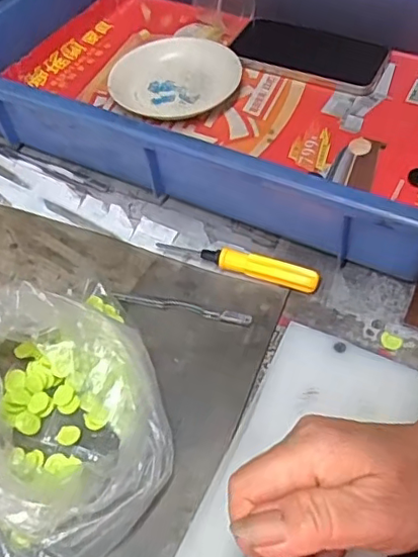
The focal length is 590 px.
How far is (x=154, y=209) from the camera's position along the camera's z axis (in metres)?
0.453

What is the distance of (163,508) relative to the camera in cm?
32.2

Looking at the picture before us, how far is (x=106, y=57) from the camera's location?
57.0cm

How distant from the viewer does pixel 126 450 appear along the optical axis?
12.99 inches

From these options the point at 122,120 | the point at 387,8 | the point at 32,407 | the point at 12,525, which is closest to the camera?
the point at 12,525

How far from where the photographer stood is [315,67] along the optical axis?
61.2 centimetres

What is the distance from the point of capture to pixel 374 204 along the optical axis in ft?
1.104

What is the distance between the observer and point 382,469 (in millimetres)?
235

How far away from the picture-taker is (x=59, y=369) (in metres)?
0.365

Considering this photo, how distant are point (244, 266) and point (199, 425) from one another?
0.111 metres

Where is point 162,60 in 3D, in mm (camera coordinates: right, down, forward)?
(-43, -203, 536)

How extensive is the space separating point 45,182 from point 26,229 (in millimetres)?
49

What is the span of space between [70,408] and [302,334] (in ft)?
0.481

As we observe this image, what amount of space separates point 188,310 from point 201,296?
14 millimetres

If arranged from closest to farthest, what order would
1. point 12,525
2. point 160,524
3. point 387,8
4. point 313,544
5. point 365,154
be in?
point 313,544, point 12,525, point 160,524, point 365,154, point 387,8

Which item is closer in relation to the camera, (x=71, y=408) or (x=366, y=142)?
(x=71, y=408)

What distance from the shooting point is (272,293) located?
1.293ft

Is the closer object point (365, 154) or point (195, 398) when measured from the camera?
point (195, 398)

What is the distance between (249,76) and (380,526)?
413mm

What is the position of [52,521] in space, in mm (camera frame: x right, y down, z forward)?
(-74, 115, 293)

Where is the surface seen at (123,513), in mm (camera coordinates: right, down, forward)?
(-42, 118, 308)

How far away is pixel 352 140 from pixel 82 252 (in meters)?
0.231

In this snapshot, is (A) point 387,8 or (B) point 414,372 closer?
(B) point 414,372
